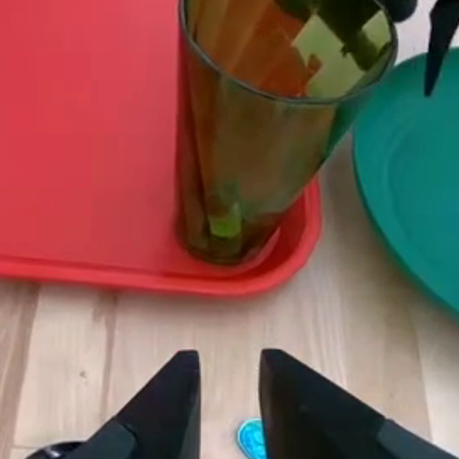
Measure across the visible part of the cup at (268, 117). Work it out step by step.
Actual size ≈ 7.5 cm
Edges: (178, 115), (352, 119)
Apparent size = √((352 - 178)² + (119 - 115)²) = 174 px
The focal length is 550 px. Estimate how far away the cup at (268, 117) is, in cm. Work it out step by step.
Distance = focal length × actual size / apparent size = 550 × 7.5 / 174 = 23.7 cm
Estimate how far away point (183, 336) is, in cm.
32.0
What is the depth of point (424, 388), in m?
0.322
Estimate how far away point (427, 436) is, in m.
0.309
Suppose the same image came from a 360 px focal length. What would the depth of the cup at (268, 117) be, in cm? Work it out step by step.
Distance = focal length × actual size / apparent size = 360 × 7.5 / 174 = 15.5 cm
